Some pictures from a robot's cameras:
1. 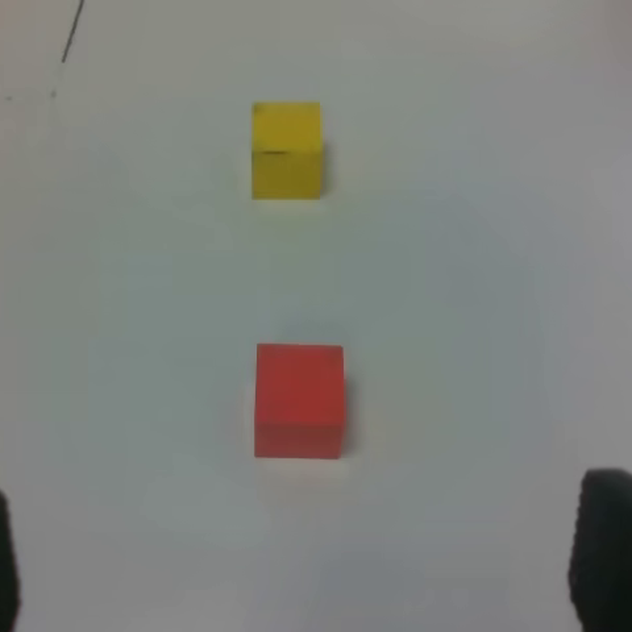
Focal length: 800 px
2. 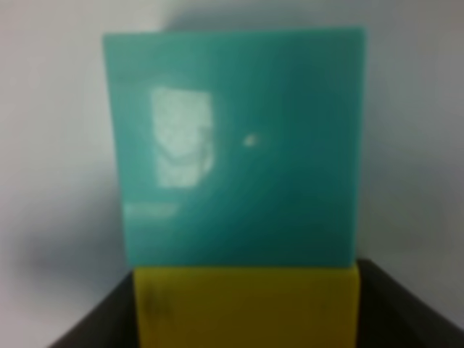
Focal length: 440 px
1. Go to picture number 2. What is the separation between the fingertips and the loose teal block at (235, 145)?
0.053m in a straight line.
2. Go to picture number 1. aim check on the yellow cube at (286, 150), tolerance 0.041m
yes
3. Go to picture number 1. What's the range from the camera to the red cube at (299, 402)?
0.356m, roughly.
